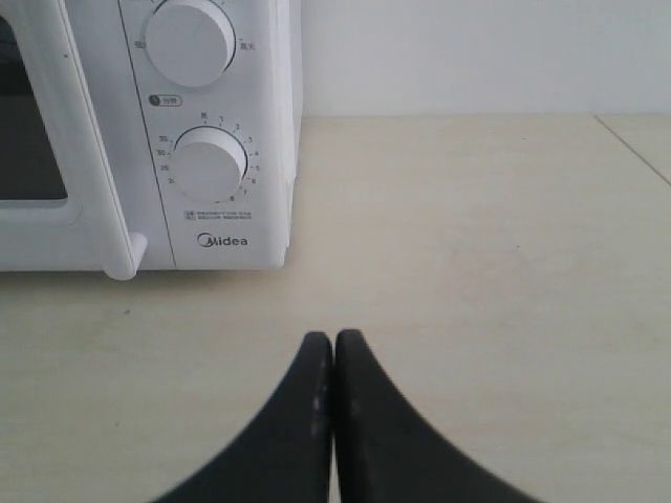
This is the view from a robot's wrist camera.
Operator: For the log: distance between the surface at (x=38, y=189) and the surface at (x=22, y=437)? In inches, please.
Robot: approximately 6.2in
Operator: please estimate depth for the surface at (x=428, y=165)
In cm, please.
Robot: approximately 57.2cm
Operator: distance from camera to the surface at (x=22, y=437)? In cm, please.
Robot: approximately 29.6cm
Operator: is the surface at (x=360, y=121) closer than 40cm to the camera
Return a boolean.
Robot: false
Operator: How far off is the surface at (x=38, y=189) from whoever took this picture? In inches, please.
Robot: approximately 13.9in
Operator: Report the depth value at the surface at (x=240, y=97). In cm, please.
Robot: approximately 30.7cm
